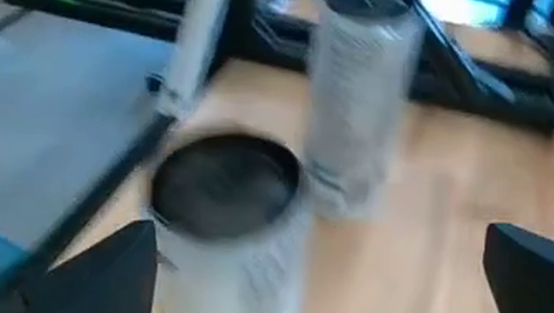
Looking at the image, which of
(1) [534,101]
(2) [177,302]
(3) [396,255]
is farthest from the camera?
(1) [534,101]

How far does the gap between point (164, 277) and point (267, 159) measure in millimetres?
53

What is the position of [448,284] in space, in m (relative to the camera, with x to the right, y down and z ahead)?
(0.110, 0.081, 0.342)

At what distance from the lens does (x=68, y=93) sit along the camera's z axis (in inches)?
68.21

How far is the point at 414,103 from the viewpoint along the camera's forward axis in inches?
19.36

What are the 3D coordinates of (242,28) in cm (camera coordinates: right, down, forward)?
(-3.3, -12.2, 51.4)

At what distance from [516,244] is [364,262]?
26.5 cm

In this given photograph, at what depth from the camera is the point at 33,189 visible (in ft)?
4.621

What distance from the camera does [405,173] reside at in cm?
42.0

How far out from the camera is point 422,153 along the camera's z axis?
43.8 cm

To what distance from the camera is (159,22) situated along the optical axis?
0.559m

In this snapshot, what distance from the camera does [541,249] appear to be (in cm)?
8.9

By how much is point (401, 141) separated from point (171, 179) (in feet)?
1.001

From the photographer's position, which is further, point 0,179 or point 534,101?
point 0,179

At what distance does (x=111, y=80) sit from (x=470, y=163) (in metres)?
1.556

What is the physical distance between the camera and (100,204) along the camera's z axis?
0.378 m

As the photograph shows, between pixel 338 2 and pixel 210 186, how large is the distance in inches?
6.03

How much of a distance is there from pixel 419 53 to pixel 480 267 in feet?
0.754

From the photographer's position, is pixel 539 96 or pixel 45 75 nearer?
pixel 539 96

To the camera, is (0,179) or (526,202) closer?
(526,202)

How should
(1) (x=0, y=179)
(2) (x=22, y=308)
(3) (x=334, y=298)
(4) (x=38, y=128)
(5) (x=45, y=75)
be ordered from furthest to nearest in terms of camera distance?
1. (5) (x=45, y=75)
2. (4) (x=38, y=128)
3. (1) (x=0, y=179)
4. (3) (x=334, y=298)
5. (2) (x=22, y=308)

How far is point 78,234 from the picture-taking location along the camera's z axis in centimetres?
35.7

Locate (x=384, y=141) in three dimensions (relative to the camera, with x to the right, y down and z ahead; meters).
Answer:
(0.068, -0.009, 0.338)
